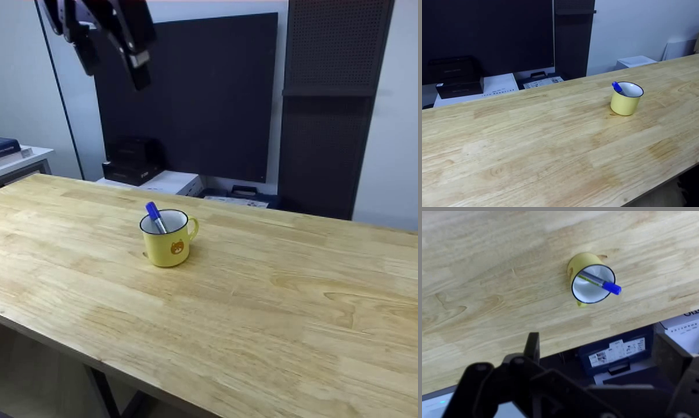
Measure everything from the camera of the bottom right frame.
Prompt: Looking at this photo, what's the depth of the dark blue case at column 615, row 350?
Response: Close to 107.5 cm.

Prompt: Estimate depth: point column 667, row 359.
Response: 13.9 cm, roughly.

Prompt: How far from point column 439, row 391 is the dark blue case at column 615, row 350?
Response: approx 90.3 cm

